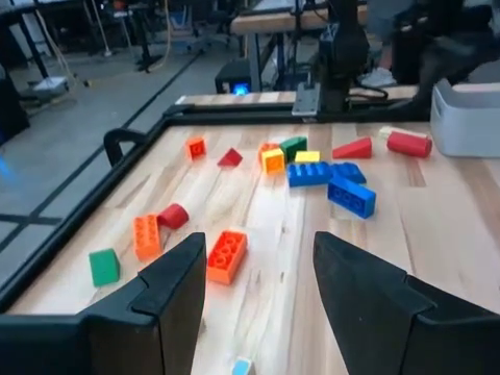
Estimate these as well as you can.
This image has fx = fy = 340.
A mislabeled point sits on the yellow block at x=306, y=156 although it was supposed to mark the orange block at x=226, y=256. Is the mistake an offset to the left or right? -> right
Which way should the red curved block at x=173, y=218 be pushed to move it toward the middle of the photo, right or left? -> right
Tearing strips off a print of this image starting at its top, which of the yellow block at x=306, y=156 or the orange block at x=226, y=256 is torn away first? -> the yellow block
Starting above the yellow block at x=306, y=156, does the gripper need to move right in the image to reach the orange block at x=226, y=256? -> no
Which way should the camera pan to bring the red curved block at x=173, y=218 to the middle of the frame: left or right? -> left
